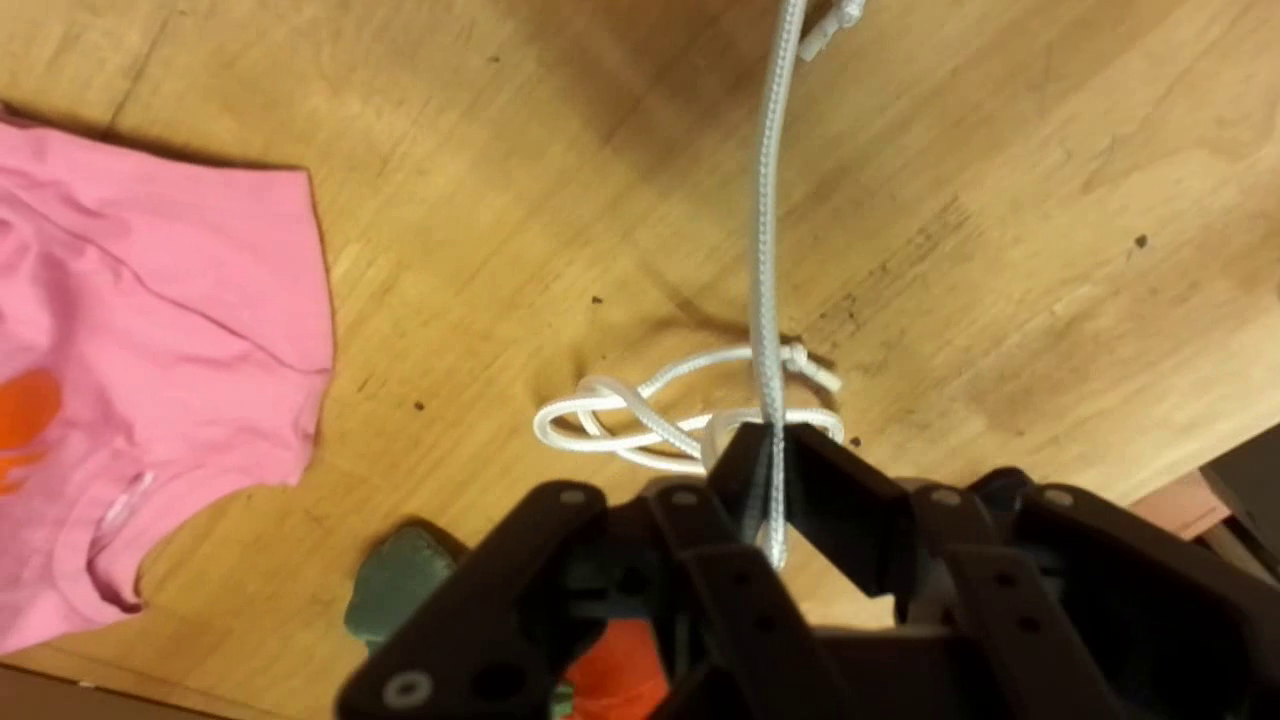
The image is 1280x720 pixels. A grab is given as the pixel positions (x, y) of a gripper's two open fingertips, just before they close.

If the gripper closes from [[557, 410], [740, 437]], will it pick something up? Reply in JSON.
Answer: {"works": false, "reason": "slips"}

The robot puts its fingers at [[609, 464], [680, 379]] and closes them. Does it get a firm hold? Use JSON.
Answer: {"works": true}

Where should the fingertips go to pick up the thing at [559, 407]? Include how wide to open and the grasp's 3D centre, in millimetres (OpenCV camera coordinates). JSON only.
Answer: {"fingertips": [[596, 468], [640, 348]], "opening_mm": 70, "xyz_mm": [-11, 21, 317]}

